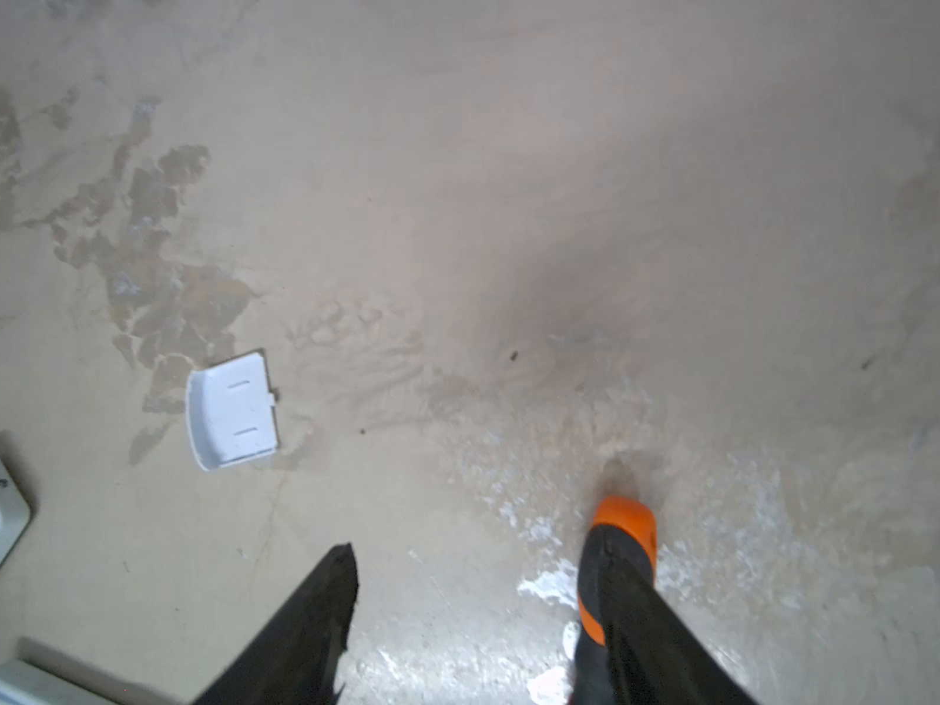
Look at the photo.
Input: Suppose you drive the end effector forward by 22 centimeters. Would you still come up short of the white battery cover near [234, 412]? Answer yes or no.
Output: No.
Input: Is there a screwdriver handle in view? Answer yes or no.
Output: Yes.
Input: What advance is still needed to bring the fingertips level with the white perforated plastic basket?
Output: Not in frame.
